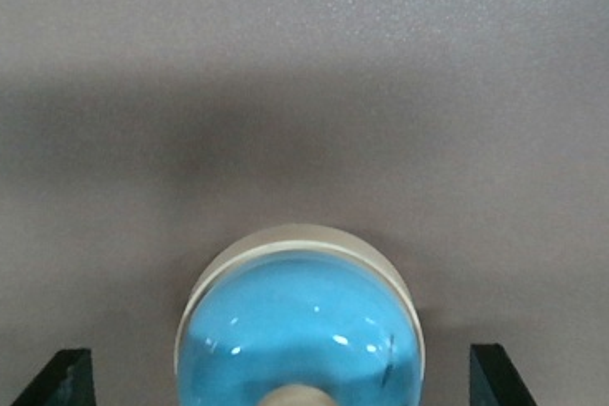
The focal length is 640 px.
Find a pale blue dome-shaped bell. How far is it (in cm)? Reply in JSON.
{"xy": [298, 342], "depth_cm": 13.7}
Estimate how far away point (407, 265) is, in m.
0.17
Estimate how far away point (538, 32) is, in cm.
16.3
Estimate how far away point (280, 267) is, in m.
0.15
